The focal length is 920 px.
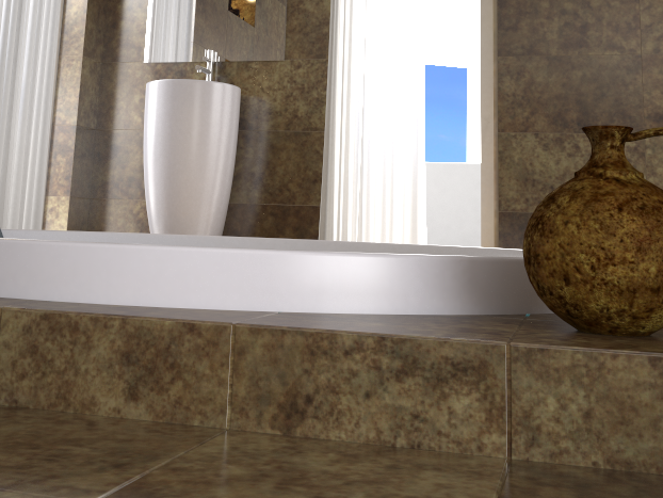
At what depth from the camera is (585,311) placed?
3.99ft

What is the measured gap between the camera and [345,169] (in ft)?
14.4

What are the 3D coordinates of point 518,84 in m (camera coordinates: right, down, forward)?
(0.87, -0.75, 4.24)

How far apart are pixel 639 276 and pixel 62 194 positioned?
3.85 metres

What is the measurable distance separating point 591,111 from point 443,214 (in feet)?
9.19

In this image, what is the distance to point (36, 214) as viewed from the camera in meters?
4.21

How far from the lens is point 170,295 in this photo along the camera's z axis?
53.9 inches

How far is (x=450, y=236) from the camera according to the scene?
272 inches

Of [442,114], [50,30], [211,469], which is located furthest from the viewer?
[442,114]

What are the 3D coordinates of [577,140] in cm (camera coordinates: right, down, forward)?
(111, -49, 418)

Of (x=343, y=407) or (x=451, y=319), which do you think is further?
(x=451, y=319)

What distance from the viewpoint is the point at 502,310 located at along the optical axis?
1.50 m

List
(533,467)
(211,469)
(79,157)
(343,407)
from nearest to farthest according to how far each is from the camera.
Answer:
(211,469), (533,467), (343,407), (79,157)

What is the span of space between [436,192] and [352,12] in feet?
8.94

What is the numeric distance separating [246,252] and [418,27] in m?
3.17

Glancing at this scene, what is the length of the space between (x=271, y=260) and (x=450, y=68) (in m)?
19.5

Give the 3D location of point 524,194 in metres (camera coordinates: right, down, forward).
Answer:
(0.87, -0.25, 4.24)

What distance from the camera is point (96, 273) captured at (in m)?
1.38

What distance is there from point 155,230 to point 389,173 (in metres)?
1.12

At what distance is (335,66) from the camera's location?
4.41 m

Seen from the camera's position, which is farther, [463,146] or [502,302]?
[463,146]

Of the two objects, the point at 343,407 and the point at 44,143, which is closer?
the point at 343,407

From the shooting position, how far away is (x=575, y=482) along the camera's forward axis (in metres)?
1.02
